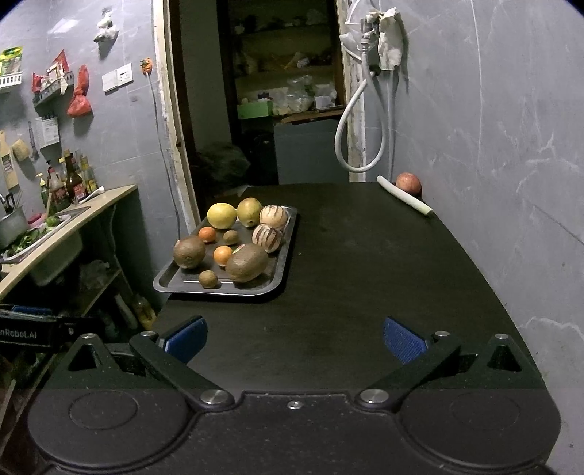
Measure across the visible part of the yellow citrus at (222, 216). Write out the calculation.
True size ≈ 6.2 cm
Endpoints: (208, 209), (235, 222)
Size in the image = sqrt((235 - 208)^2 + (222 - 209)^2) = 30 px
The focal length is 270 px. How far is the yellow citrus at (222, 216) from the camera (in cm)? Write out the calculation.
Depth = focal length * true size / size in the image = 270 * 6.2 / 30 = 55.8 cm
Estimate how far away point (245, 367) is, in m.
0.267
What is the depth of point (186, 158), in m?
1.052
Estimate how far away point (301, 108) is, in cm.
194.4
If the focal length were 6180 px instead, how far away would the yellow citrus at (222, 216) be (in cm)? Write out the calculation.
Depth = focal length * true size / size in the image = 6180 * 6.2 / 30 = 1277.2 cm
